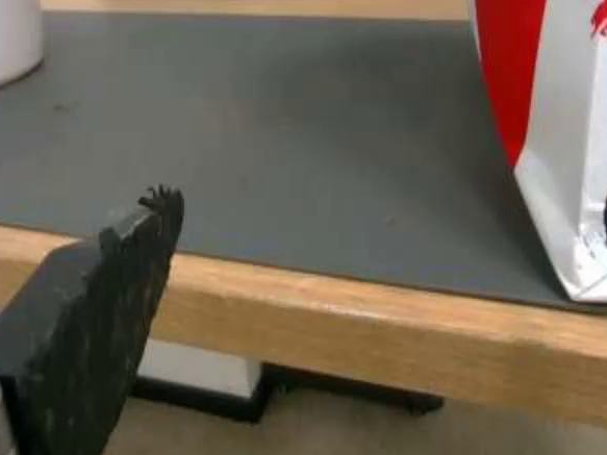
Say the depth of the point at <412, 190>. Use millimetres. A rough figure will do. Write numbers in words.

two hundred sixty-eight millimetres

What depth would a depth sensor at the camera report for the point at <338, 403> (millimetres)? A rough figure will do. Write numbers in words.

one thousand two hundred twelve millimetres

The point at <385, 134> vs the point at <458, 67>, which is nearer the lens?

the point at <385, 134>

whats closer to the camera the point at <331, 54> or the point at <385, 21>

the point at <331, 54>

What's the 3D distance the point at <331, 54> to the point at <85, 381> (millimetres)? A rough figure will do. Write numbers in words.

four hundred seven millimetres

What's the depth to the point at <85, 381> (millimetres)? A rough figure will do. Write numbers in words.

ninety-one millimetres

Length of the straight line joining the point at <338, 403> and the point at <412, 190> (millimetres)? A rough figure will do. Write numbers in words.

one thousand millimetres

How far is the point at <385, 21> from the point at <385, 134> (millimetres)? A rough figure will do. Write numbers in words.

two hundred fifty-nine millimetres

